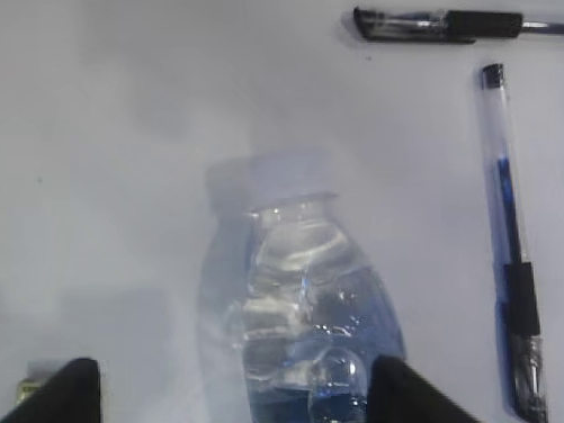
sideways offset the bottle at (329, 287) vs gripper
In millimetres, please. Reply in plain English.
The TCP must translate sideways to align with the bottle at (329, 287), by 39 millimetres to the right.
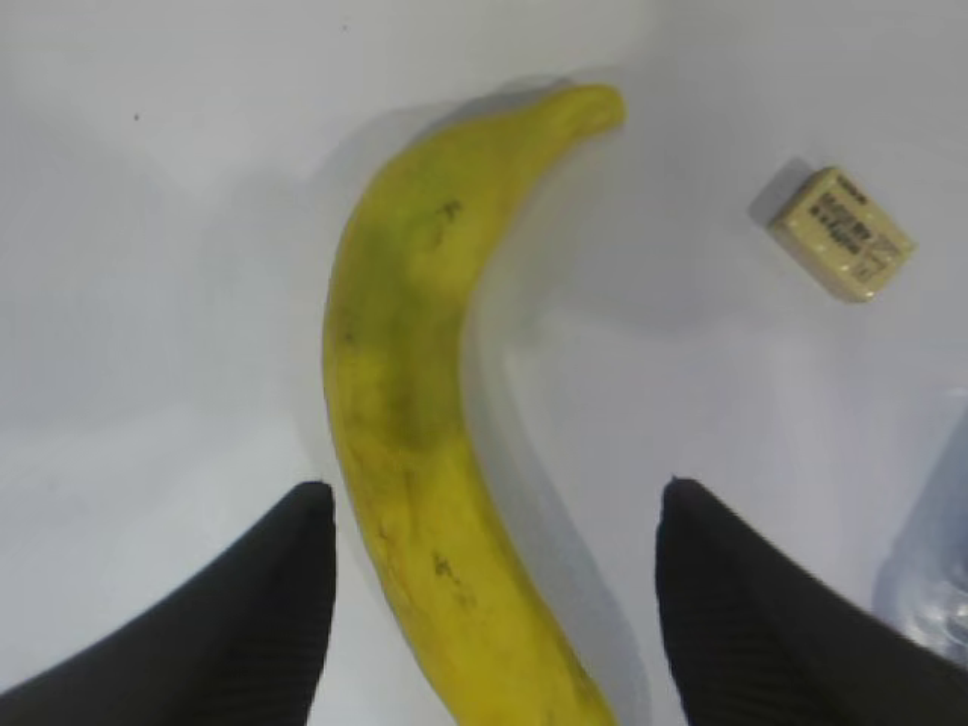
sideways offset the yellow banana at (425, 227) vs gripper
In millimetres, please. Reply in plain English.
The TCP must translate sideways to align with the yellow banana at (425, 227), by 15 millimetres to the left.
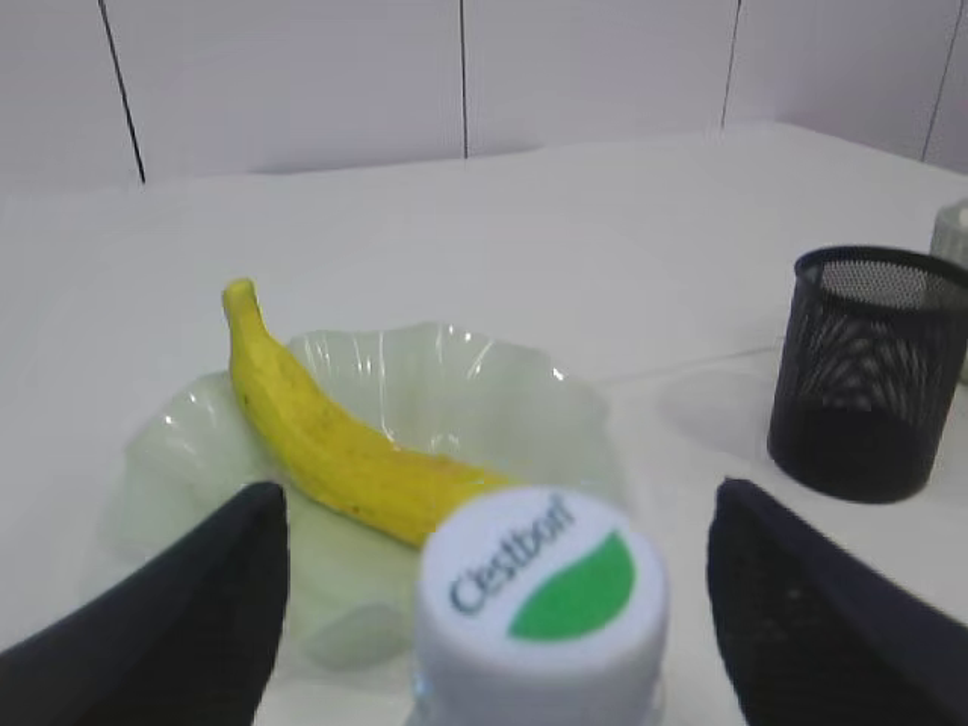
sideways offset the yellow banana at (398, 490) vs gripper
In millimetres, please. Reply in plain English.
The TCP must translate sideways to align with the yellow banana at (398, 490), by 41 millimetres to the left.
